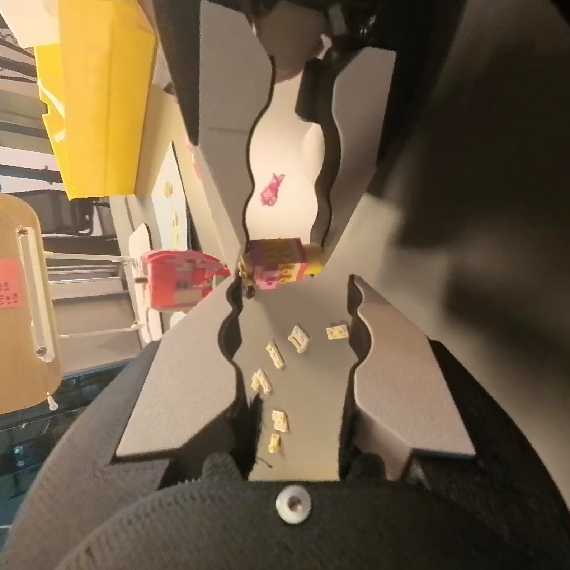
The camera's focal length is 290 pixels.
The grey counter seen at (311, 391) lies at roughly twenty-two centimetres from the camera.
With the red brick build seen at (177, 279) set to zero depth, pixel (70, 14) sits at twelve centimetres.
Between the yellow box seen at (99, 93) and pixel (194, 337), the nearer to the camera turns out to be pixel (194, 337).
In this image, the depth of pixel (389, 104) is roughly thirteen centimetres.
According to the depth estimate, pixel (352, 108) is twelve centimetres from the camera.
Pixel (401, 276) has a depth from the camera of fifteen centimetres.
